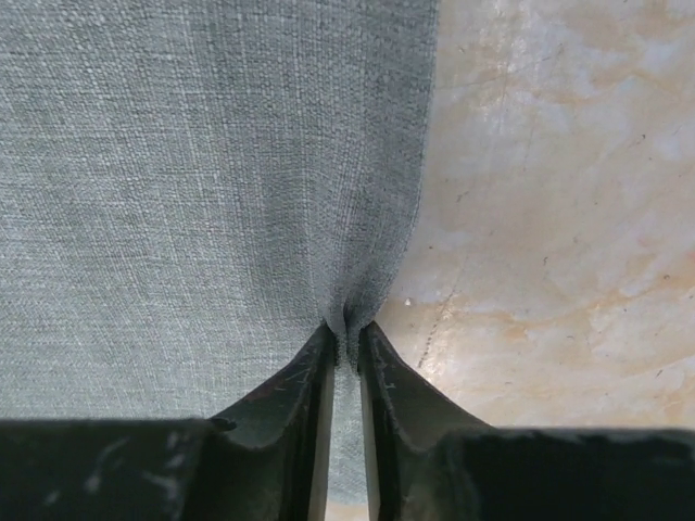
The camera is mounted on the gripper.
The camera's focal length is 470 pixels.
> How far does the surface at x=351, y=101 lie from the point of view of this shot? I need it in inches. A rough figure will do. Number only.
4
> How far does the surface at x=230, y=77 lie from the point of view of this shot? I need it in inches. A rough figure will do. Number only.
4
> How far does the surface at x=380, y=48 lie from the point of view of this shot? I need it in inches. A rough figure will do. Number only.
4
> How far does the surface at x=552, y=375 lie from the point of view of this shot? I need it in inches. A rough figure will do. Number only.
6
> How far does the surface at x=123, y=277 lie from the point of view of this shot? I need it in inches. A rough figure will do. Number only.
5
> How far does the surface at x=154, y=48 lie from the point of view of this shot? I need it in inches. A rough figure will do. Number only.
4
